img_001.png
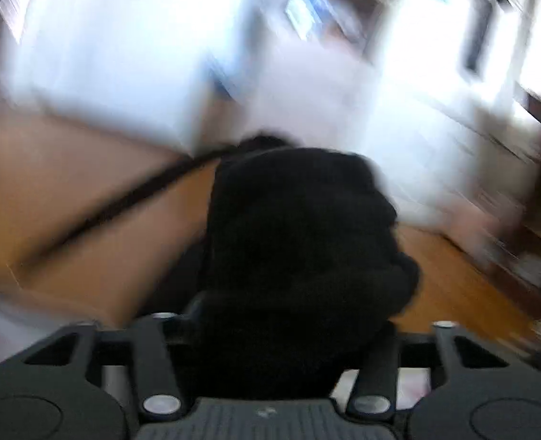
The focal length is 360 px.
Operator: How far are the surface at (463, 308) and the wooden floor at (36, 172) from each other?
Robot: The Euclidean distance from the surface at (463, 308) to the wooden floor at (36, 172) measures 124.0 centimeters.
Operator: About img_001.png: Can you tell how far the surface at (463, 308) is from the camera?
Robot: The surface at (463, 308) appears at a camera distance of 92.4 centimeters.
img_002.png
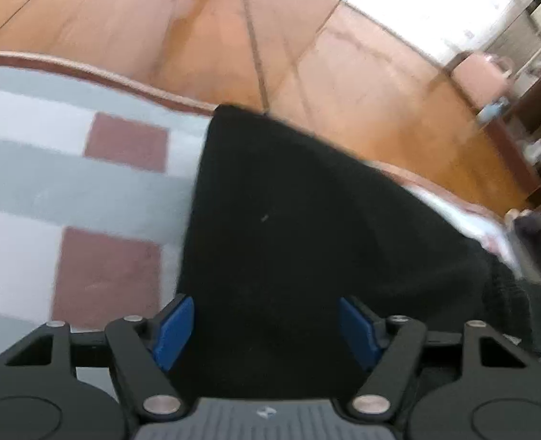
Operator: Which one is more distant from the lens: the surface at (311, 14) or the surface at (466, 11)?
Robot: Measured from the camera, the farther of the surface at (311, 14) and the surface at (466, 11) is the surface at (466, 11).
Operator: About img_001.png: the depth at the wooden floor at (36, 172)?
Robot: The camera is separated from the wooden floor at (36, 172) by 75.1 centimeters.
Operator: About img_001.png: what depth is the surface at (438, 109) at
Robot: Looking through the camera, the surface at (438, 109) is about 147.4 centimeters away.
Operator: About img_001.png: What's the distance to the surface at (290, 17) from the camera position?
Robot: Measured from the camera, the surface at (290, 17) is 133.0 centimeters away.
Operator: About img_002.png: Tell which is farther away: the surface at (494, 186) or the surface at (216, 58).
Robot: Between the surface at (494, 186) and the surface at (216, 58), the greater distance from the camera belongs to the surface at (494, 186).
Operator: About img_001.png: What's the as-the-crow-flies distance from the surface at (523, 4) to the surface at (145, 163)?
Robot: In the real scene, the surface at (523, 4) and the surface at (145, 163) are separated by 201.7 centimeters, point to point.
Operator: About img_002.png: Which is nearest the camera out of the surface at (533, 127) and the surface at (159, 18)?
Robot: Between the surface at (533, 127) and the surface at (159, 18), the one more in the foreground is the surface at (159, 18).
